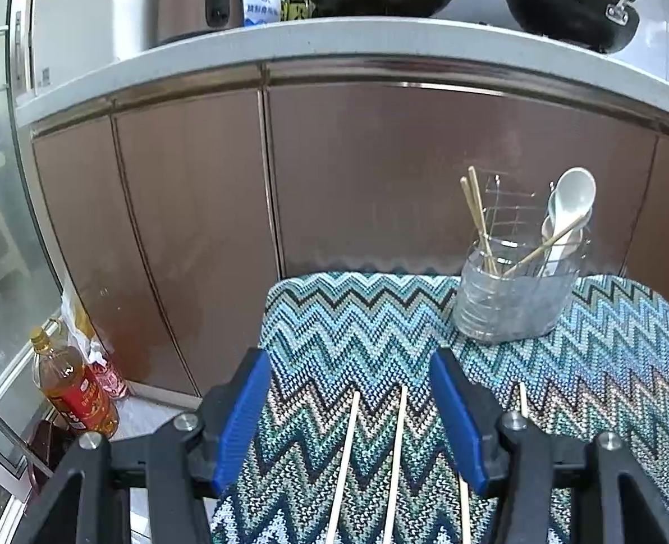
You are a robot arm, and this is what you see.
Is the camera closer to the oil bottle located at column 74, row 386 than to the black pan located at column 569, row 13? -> no
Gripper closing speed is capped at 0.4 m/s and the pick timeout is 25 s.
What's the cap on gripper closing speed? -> The closing speed is capped at 0.4 m/s.
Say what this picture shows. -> Two black gripper parts with blue pads reach over a zigzag-patterned surface with loose chopsticks and a clear utensil holder, in front of brown kitchen cabinets.
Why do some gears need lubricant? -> Lubricant cuts friction and wear between the teeth and helps carry away heat.
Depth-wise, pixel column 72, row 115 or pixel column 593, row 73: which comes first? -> pixel column 593, row 73
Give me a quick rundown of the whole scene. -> It's a kitchen area with glossy brown cabinets under a pale countertop, with dark cookware on top. In front is a surface covered in a zigzag pattern, with loose sticks and a clear holder of utensils on it. A bottle of amber liquid stands low on the left, and black and blue gripper parts come in from the bottom.
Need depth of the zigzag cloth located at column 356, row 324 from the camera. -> about 39.6 cm
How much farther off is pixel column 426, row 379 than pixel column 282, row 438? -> about 5.4 cm
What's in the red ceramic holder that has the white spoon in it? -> The holder is clear, not red ceramic, and it has the white spoon and some chopsticks in it.
